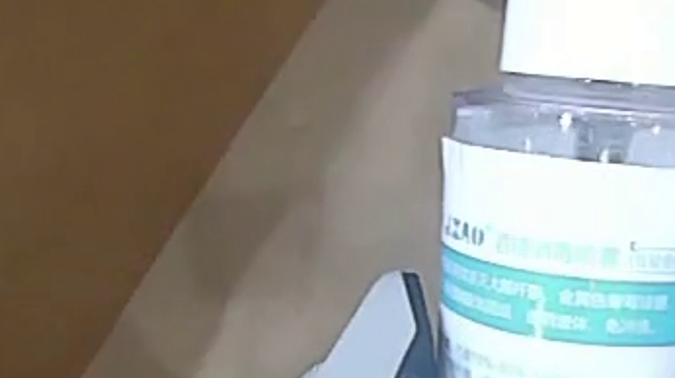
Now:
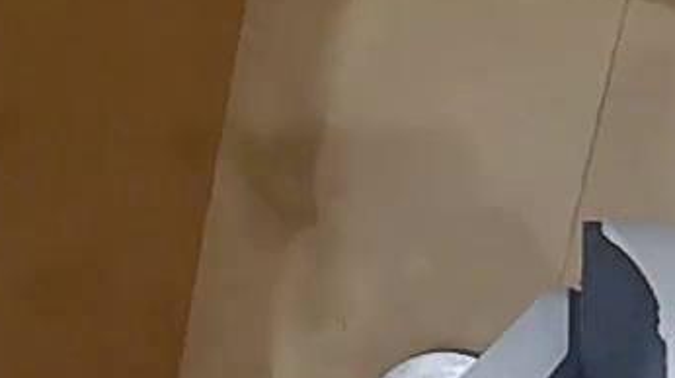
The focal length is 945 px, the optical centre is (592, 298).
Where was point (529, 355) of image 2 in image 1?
moved
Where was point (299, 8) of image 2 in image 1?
[374, 15]
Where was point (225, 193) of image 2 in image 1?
[242, 148]
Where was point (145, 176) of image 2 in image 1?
[184, 103]
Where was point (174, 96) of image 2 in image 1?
[238, 46]
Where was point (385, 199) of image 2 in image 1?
[385, 203]
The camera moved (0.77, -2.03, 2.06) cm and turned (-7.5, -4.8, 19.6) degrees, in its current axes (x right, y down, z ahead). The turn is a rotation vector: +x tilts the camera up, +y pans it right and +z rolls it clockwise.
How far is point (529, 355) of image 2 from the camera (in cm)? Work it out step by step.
Same point in image 1: it moved, so can't triangulate
Depth by eye ~ 11.8 cm
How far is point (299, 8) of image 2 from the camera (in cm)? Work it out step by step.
Same point in image 1: (374, 15)
Lens distortion: small
Corrected for the turn = (374, 15) rotated by (7.5, 4.8, -19.6) degrees = (342, -36)
Shift in y = -36 - 8 = -44 px
Pixels from centre = -36 - 298 = -334 px
Depth = (focal length * move down - pixels from centre * move ahead) / shift = (945 * (-2.03) - (-334) * 2.06) / (-44) = (-1918.35 - (-688.04)) / (-44) = -1230.31 / (-44) = 28.0 cm
